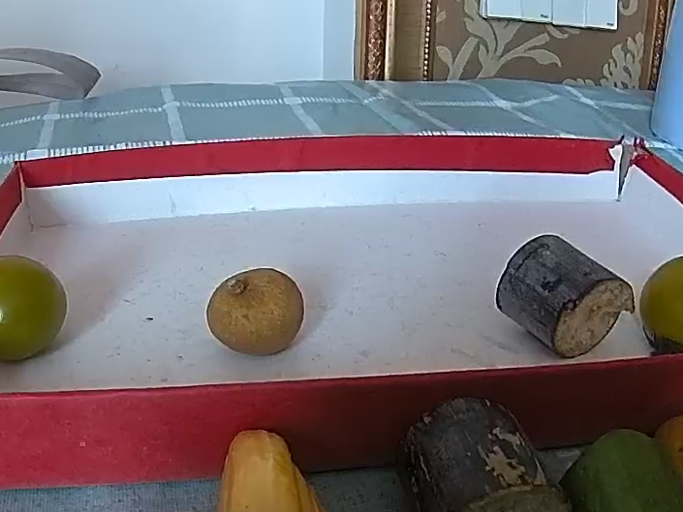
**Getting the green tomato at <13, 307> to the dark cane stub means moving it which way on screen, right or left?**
right

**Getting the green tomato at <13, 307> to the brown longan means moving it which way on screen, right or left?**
right

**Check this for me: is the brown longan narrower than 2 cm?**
no

